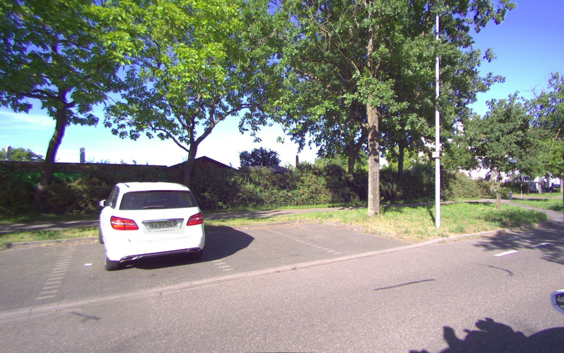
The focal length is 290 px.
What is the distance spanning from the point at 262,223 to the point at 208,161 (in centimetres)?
887

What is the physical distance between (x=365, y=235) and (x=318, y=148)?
15.3 m

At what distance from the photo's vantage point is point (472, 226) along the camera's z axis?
965cm

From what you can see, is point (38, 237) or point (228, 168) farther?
point (228, 168)

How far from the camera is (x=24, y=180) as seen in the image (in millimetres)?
11855

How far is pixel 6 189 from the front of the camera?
10.9m

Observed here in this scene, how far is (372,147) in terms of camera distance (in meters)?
10.5

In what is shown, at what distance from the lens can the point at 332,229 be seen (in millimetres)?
9413

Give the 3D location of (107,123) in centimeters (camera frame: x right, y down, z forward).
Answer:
(-984, -297, 1616)

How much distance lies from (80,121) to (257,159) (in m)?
13.3

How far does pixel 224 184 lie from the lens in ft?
49.4

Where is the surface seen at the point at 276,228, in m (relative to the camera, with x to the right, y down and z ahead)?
(-0.27, 1.60, 9.75)

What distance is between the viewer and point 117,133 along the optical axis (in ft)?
54.4

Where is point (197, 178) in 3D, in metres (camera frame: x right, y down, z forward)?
(-4.45, -0.02, 14.82)

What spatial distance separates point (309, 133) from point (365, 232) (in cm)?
1159

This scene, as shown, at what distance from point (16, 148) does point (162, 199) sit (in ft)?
133

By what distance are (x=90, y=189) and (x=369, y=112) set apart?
11.7 m

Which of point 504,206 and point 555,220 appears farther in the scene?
point 504,206

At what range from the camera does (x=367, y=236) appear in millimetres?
8609

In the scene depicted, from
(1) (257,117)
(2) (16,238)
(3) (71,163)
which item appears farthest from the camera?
(1) (257,117)

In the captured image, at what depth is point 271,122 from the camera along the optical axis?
19184 millimetres

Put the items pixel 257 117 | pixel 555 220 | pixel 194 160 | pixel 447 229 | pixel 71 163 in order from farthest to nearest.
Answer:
1. pixel 257 117
2. pixel 194 160
3. pixel 71 163
4. pixel 555 220
5. pixel 447 229

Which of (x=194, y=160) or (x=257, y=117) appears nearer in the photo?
(x=194, y=160)
